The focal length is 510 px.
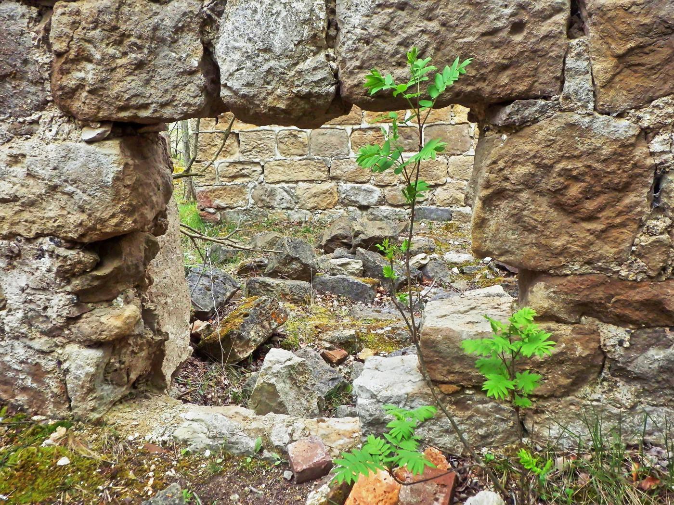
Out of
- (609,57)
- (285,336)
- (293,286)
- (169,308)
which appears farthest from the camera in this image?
(293,286)

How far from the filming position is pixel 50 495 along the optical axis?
1792 mm

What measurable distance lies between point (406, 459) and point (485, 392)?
655mm

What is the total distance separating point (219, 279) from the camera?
4.00 metres

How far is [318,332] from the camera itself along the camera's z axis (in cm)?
366

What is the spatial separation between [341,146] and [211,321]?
3154mm

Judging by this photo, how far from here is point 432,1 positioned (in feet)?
5.48

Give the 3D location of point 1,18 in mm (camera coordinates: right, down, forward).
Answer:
(-1243, -865, 1891)

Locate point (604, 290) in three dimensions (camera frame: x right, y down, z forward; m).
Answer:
(0.92, 0.13, 1.76)

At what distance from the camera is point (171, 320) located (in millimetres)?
2826

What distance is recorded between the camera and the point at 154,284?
260 centimetres

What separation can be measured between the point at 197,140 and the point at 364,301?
286 centimetres

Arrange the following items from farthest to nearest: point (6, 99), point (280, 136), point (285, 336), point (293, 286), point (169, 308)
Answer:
1. point (280, 136)
2. point (293, 286)
3. point (285, 336)
4. point (169, 308)
5. point (6, 99)

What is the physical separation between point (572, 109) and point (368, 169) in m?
4.41

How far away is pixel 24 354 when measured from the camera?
2049 millimetres

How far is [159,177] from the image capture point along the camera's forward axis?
227 centimetres

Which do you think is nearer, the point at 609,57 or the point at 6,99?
the point at 609,57

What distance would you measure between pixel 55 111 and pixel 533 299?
194cm

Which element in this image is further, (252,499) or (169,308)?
(169,308)

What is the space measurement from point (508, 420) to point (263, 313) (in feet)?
6.17

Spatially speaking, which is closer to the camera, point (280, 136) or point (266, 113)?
point (266, 113)

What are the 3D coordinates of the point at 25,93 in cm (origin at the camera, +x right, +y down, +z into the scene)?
(-120, -61, 196)

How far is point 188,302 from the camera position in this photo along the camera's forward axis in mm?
3086
